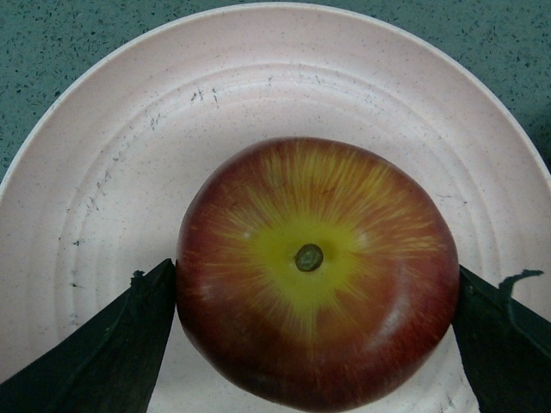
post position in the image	not in frame
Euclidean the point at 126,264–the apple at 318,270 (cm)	10
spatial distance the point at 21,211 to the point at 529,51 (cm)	26
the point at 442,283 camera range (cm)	8
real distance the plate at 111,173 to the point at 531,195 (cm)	18
